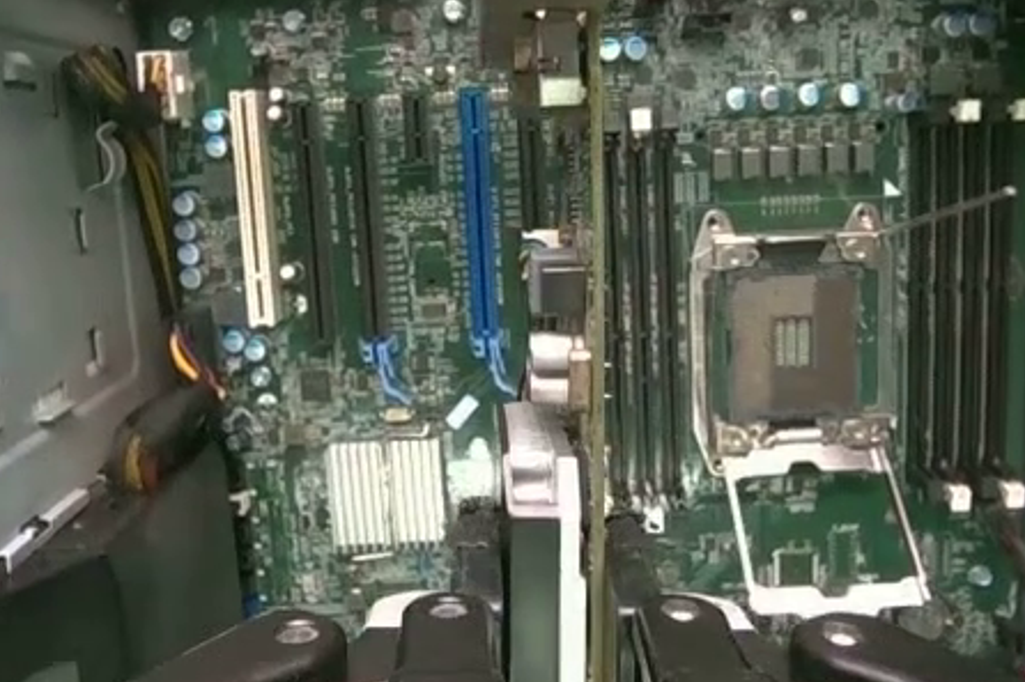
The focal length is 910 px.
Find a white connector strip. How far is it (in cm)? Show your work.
Location: (251, 223)
Opposite edges: (245, 91), (266, 326)
Size in the image = sqrt((266 - 245)^2 + (326 - 91)^2) = 236 px
Actual size: about 8.5 cm
Distance = focal length * actual size / size in the image = 910 * 8.5 / 236 = 32.8 cm
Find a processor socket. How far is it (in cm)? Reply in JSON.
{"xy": [794, 338], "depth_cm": 34.3}
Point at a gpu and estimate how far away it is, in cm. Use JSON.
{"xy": [552, 559], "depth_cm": 13.0}
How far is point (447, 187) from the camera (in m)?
0.337
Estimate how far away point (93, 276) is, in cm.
29.0
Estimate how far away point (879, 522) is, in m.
0.351
